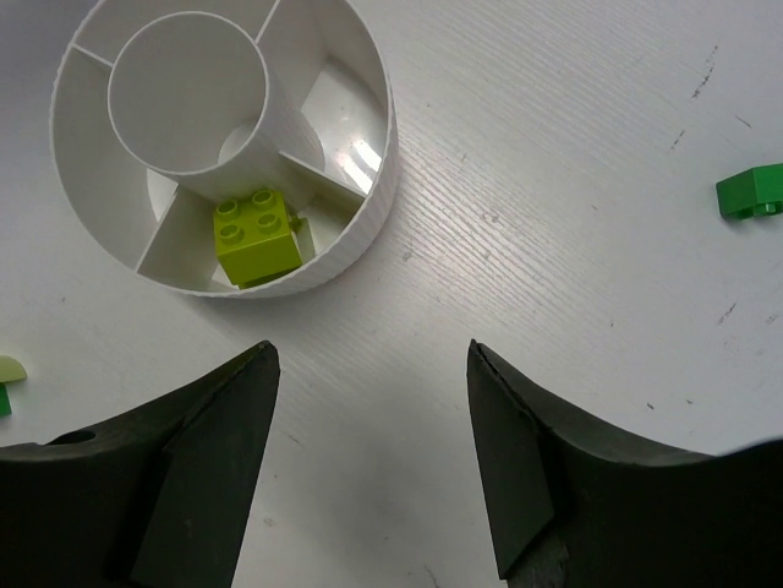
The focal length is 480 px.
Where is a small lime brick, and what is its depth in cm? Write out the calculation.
Location: (257, 248)
Edges: (217, 251), (290, 226)
Size in pixels = sqrt((290 - 217)^2 + (251 - 226)^2) = 77 px
Physical size: about 3.1 cm
Distance from the camera = focal length * physical size / size in pixels = 480 * 3.1 / 77 = 19.3 cm
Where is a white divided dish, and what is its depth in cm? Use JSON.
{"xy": [191, 104], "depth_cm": 22.3}
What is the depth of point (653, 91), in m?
0.28
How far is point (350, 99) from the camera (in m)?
0.27
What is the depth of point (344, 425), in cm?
28.7
